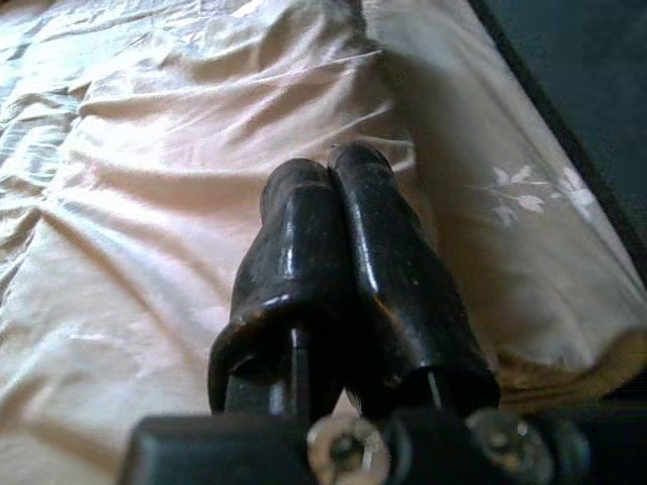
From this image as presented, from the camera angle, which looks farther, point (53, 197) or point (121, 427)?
point (53, 197)

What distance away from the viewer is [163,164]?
0.356m

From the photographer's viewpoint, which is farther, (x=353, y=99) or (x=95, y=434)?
(x=353, y=99)

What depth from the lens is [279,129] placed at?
1.091 feet

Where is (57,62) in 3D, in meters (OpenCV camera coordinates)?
(-0.514, -0.337, 0.759)

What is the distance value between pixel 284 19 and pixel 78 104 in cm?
46.1

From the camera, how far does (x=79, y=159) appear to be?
40.9 cm

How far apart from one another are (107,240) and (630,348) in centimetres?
43.4

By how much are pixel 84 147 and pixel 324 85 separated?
0.266 metres

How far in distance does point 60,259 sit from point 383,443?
369 millimetres

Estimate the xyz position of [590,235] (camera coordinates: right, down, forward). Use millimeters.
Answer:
(246, -2, 371)

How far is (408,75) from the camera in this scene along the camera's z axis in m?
0.541

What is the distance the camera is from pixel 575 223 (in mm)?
381

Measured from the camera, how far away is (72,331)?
0.959 ft

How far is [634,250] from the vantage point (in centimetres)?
34.3

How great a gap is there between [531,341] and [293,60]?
12.89 inches

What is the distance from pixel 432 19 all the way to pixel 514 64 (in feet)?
0.537

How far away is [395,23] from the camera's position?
60.3 cm

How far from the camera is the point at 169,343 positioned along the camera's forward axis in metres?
0.265

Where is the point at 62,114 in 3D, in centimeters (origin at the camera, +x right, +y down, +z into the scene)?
(-44.2, -20.8, 66.6)

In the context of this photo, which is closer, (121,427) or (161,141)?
(121,427)
